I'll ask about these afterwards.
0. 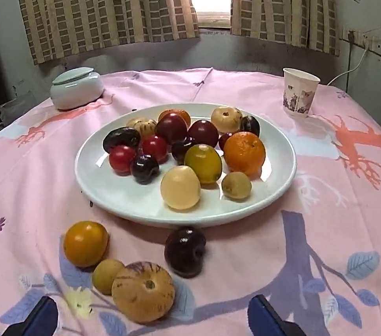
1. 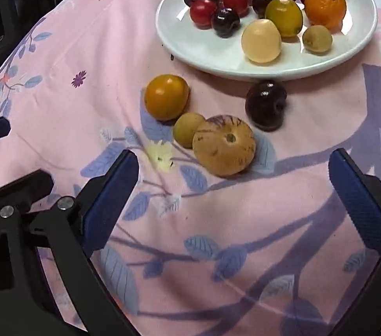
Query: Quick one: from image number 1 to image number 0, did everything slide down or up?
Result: down
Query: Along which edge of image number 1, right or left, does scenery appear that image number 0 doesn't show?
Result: left
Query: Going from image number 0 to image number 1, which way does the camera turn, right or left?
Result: left
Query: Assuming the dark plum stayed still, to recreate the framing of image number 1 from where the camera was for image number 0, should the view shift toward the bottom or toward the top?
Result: toward the bottom
